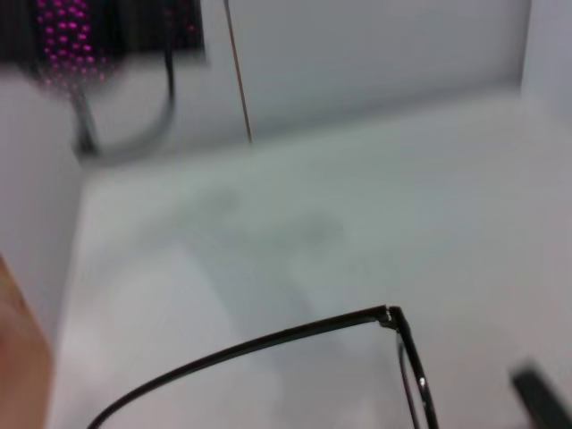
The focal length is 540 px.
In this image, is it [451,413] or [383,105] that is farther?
[383,105]

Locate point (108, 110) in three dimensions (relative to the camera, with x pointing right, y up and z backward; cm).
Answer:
(-17.5, 10.1, -51.9)

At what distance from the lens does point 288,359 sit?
13.97 inches

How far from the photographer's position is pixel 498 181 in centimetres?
46.0

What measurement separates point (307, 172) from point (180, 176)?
0.121 m

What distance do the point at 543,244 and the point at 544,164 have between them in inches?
4.04

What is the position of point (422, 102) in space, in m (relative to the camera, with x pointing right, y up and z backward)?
(0.137, 0.119, -0.570)

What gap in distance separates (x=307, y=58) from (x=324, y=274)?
0.754ft

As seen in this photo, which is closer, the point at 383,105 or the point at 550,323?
the point at 550,323

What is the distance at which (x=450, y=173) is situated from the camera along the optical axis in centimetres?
47.5

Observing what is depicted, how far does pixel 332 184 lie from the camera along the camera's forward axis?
0.479 m

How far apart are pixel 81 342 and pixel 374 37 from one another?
371 mm

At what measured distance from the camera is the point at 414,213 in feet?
1.446

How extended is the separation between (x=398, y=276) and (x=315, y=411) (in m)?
0.118

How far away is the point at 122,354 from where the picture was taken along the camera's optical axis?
362 mm

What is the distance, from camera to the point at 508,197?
444 millimetres

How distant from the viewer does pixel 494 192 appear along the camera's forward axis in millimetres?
451

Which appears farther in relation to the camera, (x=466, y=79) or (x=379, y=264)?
(x=466, y=79)

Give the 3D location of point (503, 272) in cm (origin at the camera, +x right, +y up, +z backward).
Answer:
(15.1, -4.0, -38.9)

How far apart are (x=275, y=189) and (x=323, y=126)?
11.6cm

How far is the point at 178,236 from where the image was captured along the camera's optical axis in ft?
1.464
